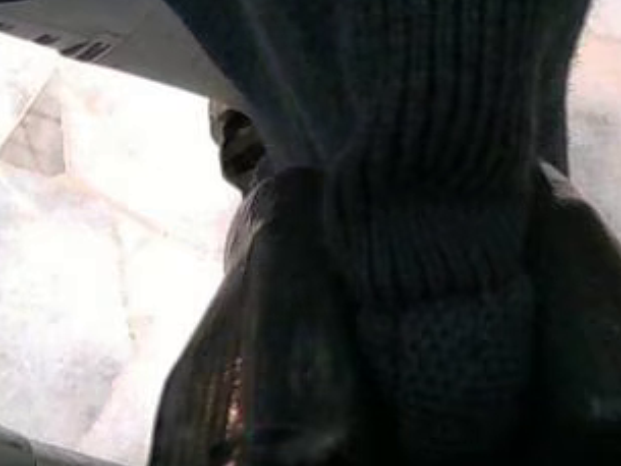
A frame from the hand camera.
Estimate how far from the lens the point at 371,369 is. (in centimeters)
Maybe 6 centimeters.
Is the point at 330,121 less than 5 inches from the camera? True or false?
true
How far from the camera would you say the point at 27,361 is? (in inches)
Close to 37 inches.
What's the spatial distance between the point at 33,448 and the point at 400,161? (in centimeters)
The distance is about 31 centimeters.
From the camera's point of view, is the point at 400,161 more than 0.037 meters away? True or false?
true
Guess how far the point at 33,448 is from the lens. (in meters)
Depth: 0.33 meters.
